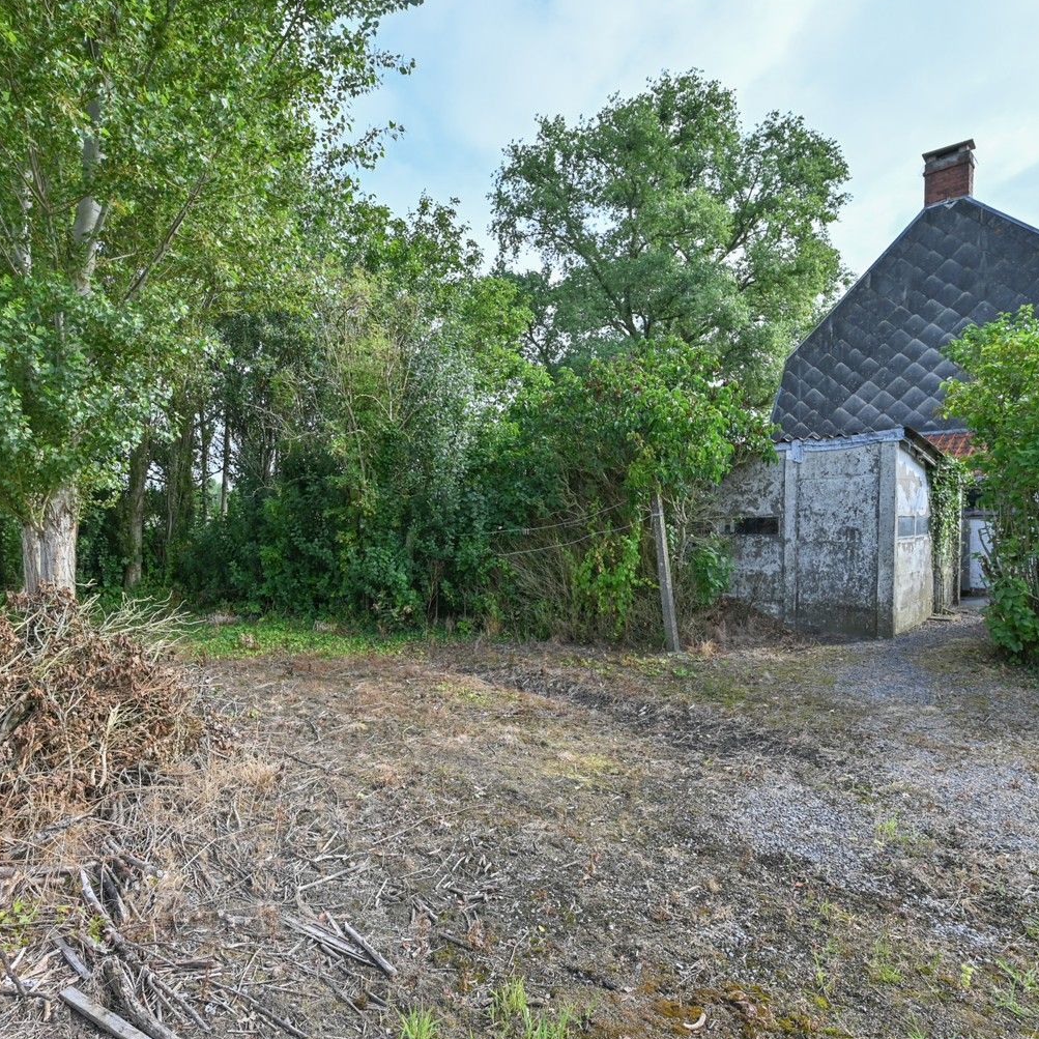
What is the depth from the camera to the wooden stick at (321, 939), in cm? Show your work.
Edge pixels: (283, 917), (370, 961)
True size across the view: about 34.3 cm
Size in the image = sqrt((370 - 283)^2 + (961 - 917)^2) = 97 px
Focal length: about 690 px
Distance from the camera = focal length * true size / size in the image = 690 * 34.3 / 97 = 244.0 cm
